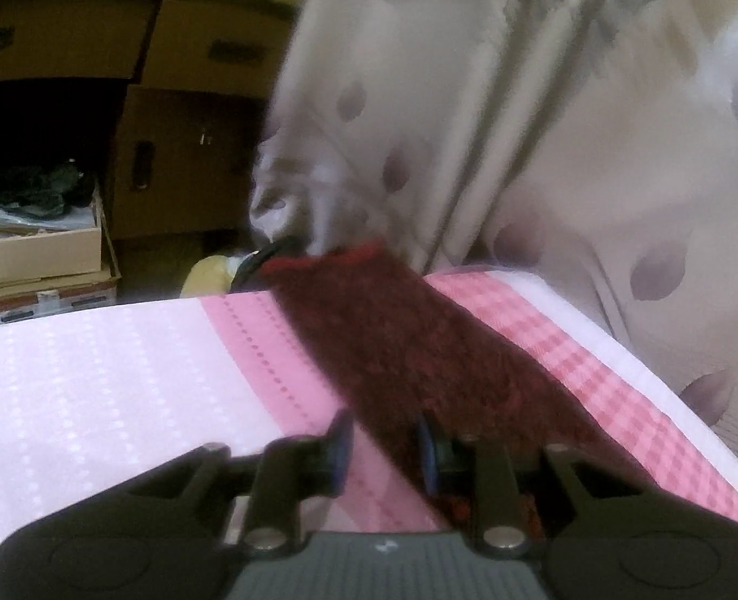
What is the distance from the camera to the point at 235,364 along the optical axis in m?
0.197

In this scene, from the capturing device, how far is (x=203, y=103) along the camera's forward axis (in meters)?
0.570

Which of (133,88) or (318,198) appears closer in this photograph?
(133,88)

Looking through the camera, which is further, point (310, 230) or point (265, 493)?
point (310, 230)

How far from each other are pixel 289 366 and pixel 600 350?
1.150 feet

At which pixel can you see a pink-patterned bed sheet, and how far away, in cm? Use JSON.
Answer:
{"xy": [118, 368], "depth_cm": 16.3}

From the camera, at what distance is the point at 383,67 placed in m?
0.580

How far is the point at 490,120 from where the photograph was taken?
40.8cm

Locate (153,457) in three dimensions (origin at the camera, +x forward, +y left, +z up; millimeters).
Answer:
(136, 87, -62)

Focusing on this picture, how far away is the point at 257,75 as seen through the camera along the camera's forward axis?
0.565m

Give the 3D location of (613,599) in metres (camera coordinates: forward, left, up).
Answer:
(0.036, -0.033, -0.041)

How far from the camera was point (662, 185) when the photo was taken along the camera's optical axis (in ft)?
1.084

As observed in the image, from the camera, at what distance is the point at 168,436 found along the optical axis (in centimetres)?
14.8

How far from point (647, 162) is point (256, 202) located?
63.9 cm

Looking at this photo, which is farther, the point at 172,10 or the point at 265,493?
the point at 172,10

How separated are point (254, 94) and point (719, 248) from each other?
681 mm

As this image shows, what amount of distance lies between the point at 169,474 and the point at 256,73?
649 mm

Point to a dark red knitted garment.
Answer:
(411,340)

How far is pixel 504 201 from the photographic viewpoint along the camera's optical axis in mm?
418
